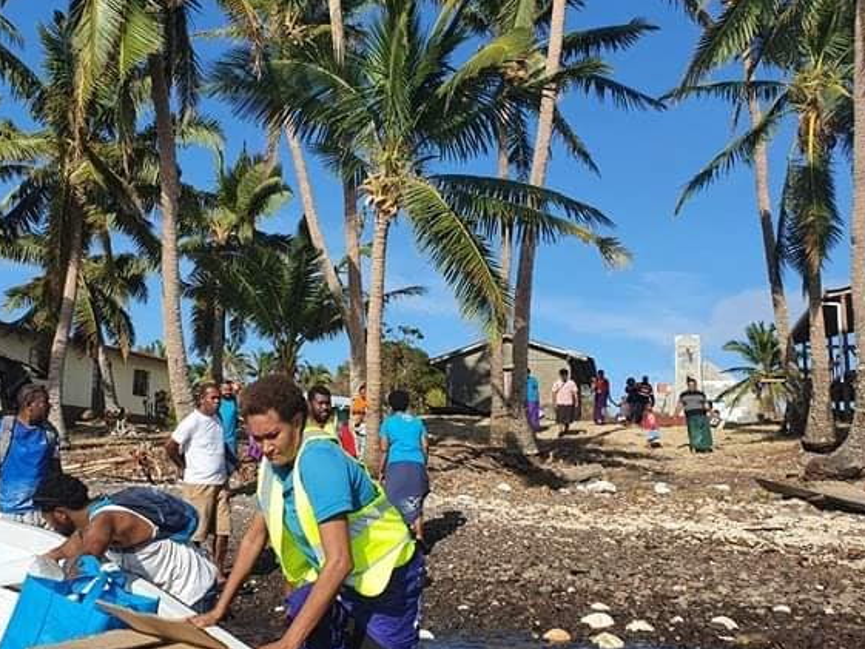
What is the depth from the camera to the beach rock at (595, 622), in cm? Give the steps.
Edges: (579, 621), (613, 620)
Actual span parallel to the image plane ≈ 30.4 cm
Span in pixels = √((613 − 579)² + (621 − 620)²) = 34 px
Focal length ≈ 920 px
Depth = focal length × actual span ÷ span in pixels = 920 × 30.4 ÷ 34 = 822.6 cm
